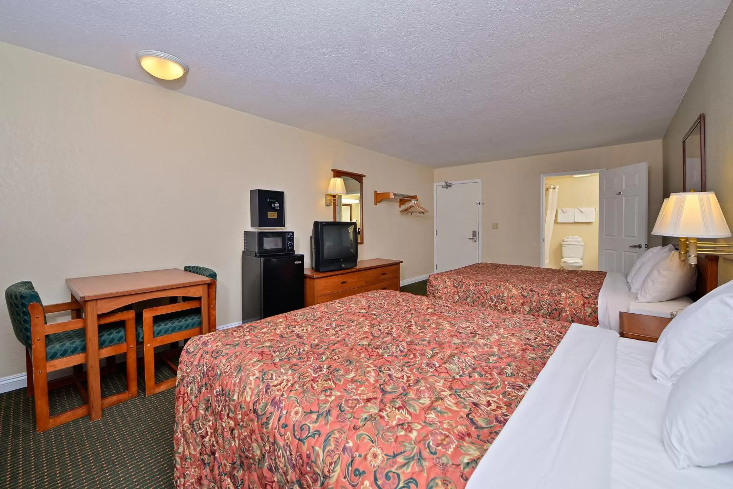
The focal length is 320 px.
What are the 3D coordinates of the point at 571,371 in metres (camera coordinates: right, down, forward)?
(0.72, 0.45, 1.12)

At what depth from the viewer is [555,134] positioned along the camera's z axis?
13.7 ft

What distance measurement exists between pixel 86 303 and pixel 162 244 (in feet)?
3.51

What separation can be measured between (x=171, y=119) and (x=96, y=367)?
85.4 inches

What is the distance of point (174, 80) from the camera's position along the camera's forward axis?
108 inches

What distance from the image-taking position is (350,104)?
3.20 meters

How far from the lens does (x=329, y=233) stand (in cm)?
398

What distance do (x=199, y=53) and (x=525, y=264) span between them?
553 centimetres

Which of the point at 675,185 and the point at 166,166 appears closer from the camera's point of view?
the point at 166,166

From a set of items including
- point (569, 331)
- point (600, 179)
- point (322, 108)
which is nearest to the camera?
point (569, 331)

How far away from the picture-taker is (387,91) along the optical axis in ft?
9.46

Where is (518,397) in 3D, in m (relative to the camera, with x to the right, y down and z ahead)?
(0.49, 0.49, 1.01)

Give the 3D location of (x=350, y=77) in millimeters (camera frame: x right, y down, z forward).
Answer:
(-130, -1380, 2617)

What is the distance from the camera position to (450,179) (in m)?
6.41

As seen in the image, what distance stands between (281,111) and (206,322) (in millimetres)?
2268

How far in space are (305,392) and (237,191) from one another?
9.60 ft

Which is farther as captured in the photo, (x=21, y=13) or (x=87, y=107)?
(x=87, y=107)

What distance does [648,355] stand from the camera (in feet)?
4.43

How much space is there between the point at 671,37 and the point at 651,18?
36cm

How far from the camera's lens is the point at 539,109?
10.8 feet

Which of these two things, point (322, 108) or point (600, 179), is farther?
point (600, 179)

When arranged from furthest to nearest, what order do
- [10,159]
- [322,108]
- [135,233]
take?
[322,108] > [135,233] > [10,159]

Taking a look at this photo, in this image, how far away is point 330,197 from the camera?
14.6 feet
